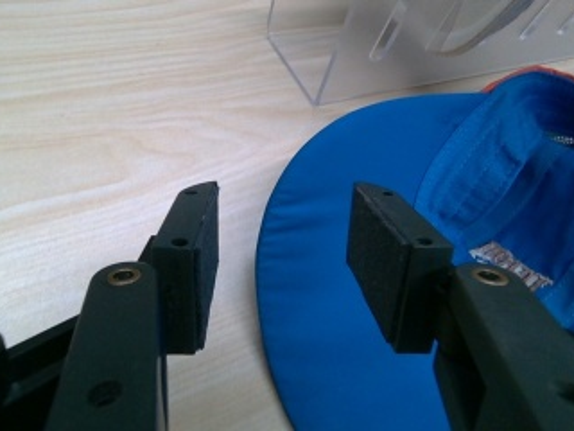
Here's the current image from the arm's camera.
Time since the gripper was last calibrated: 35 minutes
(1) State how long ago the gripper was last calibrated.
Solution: 35 minutes ago
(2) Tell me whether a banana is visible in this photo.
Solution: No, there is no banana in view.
(3) Can you tell me whether the spot at <465, 318> or the blue brim @ <329, 297> is closer to the camera?
Solution: spot at <465, 318>
(4) Looking at this photo, is the spot at <2, 52> or the spot at <158, 349> farther from where the picture was taken?
Solution: spot at <2, 52>
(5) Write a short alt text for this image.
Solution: A black two-fingered gripper hovers over the brim of a blue hat beside a clear plastic object.
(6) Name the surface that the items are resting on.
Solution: A light wood-grain surface
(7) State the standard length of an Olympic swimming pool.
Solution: An Olympic swimming pool is 50 metres long.
